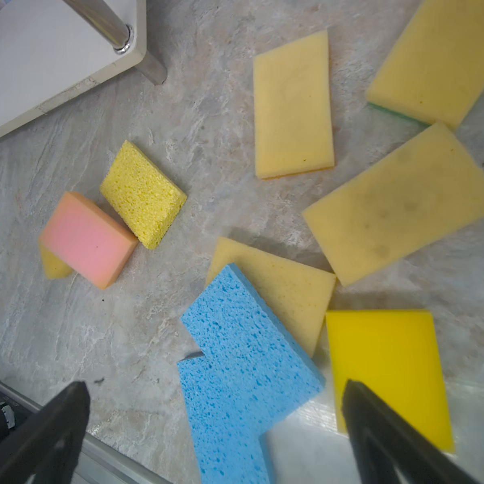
- First claim: the bright yellow sponge @ (x=382, y=343) is nearer the camera than the pale yellow sponge @ (x=143, y=195). Second claim: the pale yellow sponge @ (x=143, y=195) is nearer the camera than the bright yellow sponge @ (x=382, y=343). Which is true, the second claim or the first claim?
= the first claim
- A lid slides in horizontally and hides the bright yellow sponge @ (x=382, y=343) only after hiding the pale yellow sponge @ (x=143, y=195). From which side of the image does it enter: left or right?
= left
- To stop the bright yellow sponge @ (x=382, y=343) from being pushed sideways into the pale yellow sponge @ (x=143, y=195), which side of the bright yellow sponge @ (x=382, y=343) should a stopper go on, left or right, as the camera sees it?
= left
- Which wording, closer to or farther from, turns 'the bright yellow sponge @ (x=382, y=343) is ___ the lens than the pale yellow sponge @ (x=143, y=195)' into an incorrect statement?
= farther from
- Rotating the picture 90 degrees counterclockwise, which would sit farther right, the bright yellow sponge @ (x=382, y=343) or the blue sponge @ (x=232, y=456)?
= the blue sponge
- If the photo is rotated 90 degrees clockwise, which ends up farther right: the bright yellow sponge @ (x=382, y=343) or the blue sponge @ (x=232, y=456)?
= the bright yellow sponge
